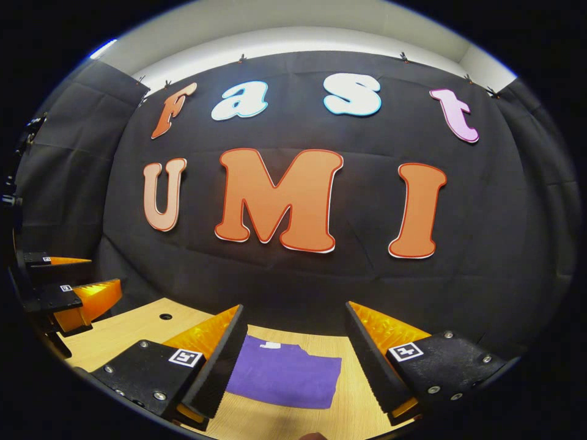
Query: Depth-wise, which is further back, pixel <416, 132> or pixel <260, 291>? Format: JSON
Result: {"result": "pixel <260, 291>"}
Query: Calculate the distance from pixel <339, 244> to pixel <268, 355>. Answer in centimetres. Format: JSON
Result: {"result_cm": 42.7}
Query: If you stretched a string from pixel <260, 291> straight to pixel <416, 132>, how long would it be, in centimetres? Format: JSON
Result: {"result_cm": 71.7}
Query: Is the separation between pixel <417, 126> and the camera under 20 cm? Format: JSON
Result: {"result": false}
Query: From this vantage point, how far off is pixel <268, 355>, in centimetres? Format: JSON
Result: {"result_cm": 44.1}
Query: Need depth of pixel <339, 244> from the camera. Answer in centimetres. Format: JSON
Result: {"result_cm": 50.0}
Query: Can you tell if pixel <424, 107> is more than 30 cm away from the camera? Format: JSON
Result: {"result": true}
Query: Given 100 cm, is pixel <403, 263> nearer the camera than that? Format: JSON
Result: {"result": true}
